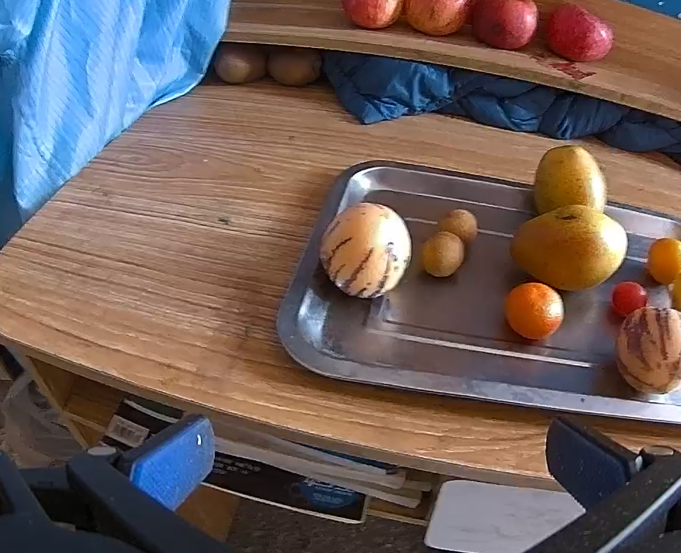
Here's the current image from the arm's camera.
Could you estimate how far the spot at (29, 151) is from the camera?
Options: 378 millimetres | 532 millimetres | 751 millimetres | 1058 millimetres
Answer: 378 millimetres
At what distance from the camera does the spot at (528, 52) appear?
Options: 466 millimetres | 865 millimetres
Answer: 466 millimetres
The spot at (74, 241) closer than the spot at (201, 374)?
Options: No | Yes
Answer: No
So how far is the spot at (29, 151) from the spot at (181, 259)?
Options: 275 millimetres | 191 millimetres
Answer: 191 millimetres
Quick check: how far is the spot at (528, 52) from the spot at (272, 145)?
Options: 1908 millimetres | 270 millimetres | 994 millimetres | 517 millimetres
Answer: 270 millimetres
